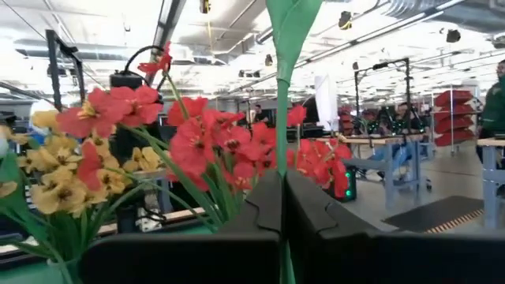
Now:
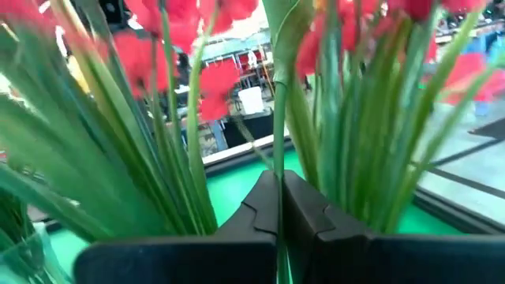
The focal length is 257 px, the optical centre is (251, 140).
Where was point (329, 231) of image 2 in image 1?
on the gripper
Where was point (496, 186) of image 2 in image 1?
hidden
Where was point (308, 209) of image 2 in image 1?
on the gripper
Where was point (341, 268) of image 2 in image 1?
on the gripper
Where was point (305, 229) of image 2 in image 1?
on the gripper
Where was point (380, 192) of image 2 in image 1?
hidden
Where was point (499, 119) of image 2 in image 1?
[401, 212]
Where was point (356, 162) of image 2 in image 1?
hidden
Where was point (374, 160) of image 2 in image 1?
hidden
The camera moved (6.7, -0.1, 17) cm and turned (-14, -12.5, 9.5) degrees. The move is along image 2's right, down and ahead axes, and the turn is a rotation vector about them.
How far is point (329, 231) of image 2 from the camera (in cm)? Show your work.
In image 1: it moves with the camera, so can't triangulate
Estimated depth ≈ 5.9 cm
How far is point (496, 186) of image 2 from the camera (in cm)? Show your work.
In image 1: hidden, so can't triangulate
Estimated depth ≈ 150.8 cm
